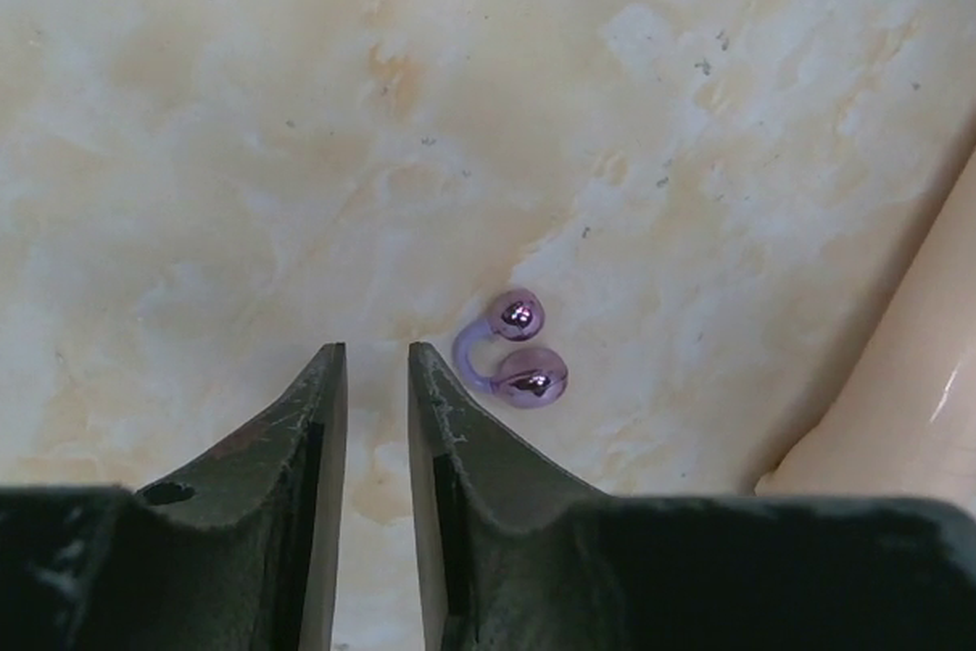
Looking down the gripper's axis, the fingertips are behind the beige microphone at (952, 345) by 0.016 metres.
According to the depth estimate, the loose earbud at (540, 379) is 0.185 metres from the camera.
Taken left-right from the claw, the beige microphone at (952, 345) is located 0.145 metres right.
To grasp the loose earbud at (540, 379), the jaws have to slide right.
